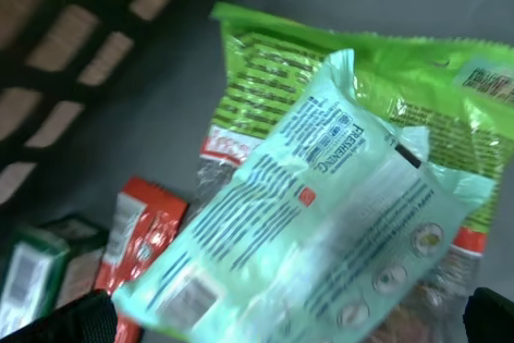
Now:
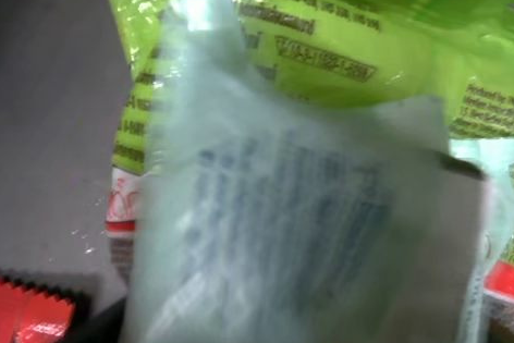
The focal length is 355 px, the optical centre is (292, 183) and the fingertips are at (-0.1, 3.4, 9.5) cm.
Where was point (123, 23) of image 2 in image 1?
[228, 59]
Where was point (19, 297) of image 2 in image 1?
[161, 195]
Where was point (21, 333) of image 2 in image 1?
[159, 213]
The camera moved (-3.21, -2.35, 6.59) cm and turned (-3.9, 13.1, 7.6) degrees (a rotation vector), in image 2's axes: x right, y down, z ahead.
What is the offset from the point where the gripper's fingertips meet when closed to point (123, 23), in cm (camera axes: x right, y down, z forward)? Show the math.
Same point in image 1: (228, 59)
Lens distortion: small, but the point shifts too little to triangulate reliably
Estimated depth ~ 8.4 cm
Right of the camera = (x - centre x) * depth / focal length = (123 - 292) * 8.4 / 355 = -4.0 cm
Down from the camera = (y - centre y) * depth / focal length = (23 - 183) * 8.4 / 355 = -3.8 cm
Offset = (right, down, depth) - fingertips = (-4.0, -3.8, 8.4) - (-0.1, 3.4, 9.5) = (-3.9, -7.2, -1.1) cm
Between the fingers? no
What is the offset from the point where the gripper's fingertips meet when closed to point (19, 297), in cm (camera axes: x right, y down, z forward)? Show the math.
Same point in image 1: (161, 195)
Lens distortion: small
Without the rotation = (161, 195) rotated by (3.9, -13.1, -7.6) degrees = (60, 196)
Parallax in y = 196 - 297 = -101 px
Pixels from centre = 196 - 183 = 13 px
Depth = (focal length * move down - pixels from centre * move ahead) / parallax = (355 * (-2.35) - 13 * 6.59) / (-101) = (-834.25 - 85.67) / (-101) = -919.92 / (-101) = 9.1 cm
Right of the camera = (x - centre x) * depth / focal length = (19 - 292) * 9.1 / 355 = -7.0 cm
Down from the camera = (y - centre y) * depth / focal length = (297 - 183) * 9.1 / 355 = 2.9 cm
Offset = (right, down, depth) - fingertips = (-7.0, 2.9, 9.1) - (-0.1, 3.4, 9.5) = (-6.9, -0.5, -0.4) cm
Between the fingers? no
